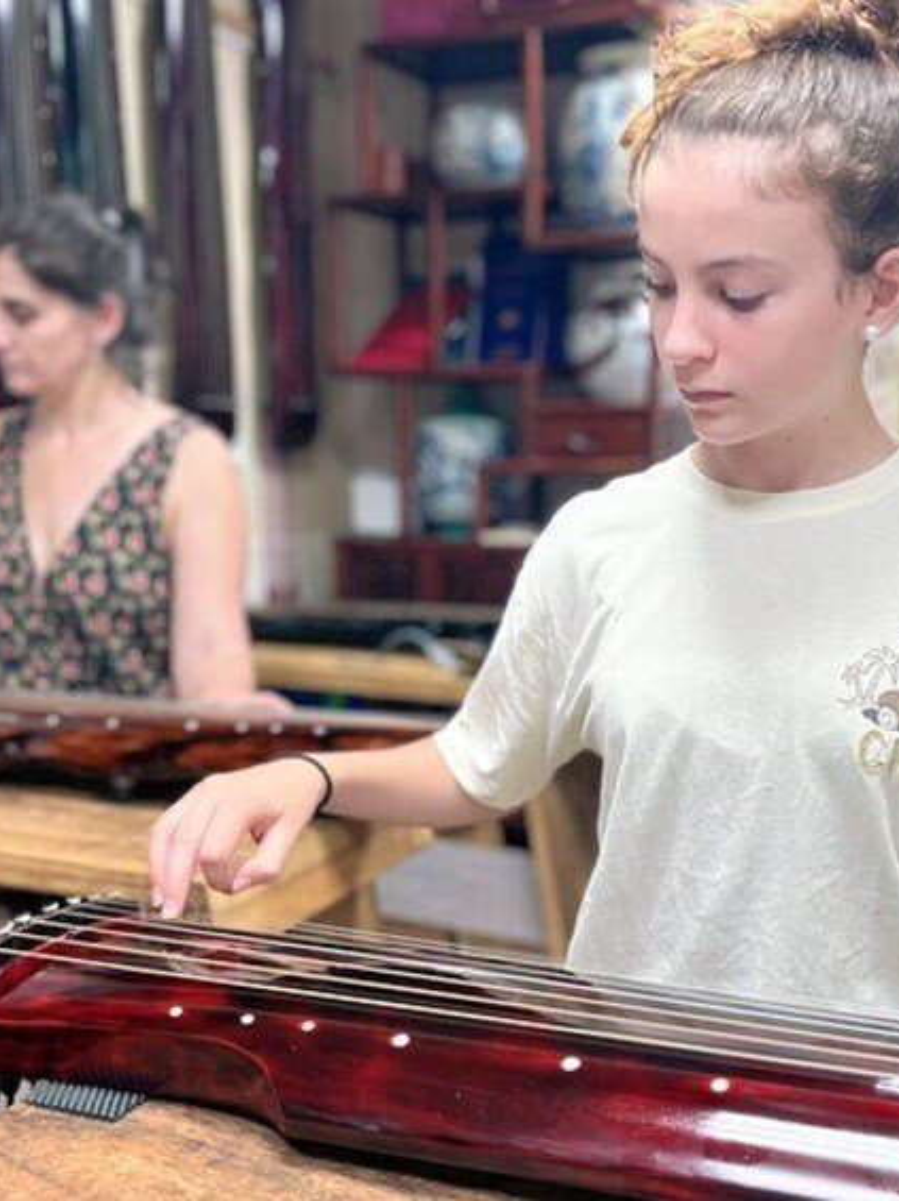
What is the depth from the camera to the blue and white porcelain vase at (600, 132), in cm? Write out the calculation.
Edges: (614, 42), (585, 227)
Actual size parallel to the image plane ≈ 40.3 cm
Size in the image = sqrt((614 - 585)^2 + (227 - 42)^2) = 187 px
Focal length ≈ 1310 px
Distance from the camera = focal length * actual size / size in the image = 1310 * 40.3 / 187 = 282.3 cm
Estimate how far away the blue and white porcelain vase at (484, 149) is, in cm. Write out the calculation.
Edges: (431, 143), (526, 143)
Actual size parallel to the image plane ≈ 21.7 cm
Size in the image = 526 - 431 = 95 px
Distance from the camera = focal length * actual size / size in the image = 1310 * 21.7 / 95 = 299.2 cm
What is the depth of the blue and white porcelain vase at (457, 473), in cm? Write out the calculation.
Edges: (460, 412), (460, 536)
Actual size parallel to the image plane ≈ 28.9 cm
Size in the image = 536 - 412 = 124 px
Distance from the camera = focal length * actual size / size in the image = 1310 * 28.9 / 124 = 305.3 cm
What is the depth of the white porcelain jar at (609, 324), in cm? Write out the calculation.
Edges: (603, 261), (612, 405)
Actual size parallel to the image plane ≈ 32.0 cm
Size in the image = sqrt((612 - 603)^2 + (405 - 261)^2) = 144 px
Distance from the camera = focal length * actual size / size in the image = 1310 * 32.0 / 144 = 291.1 cm
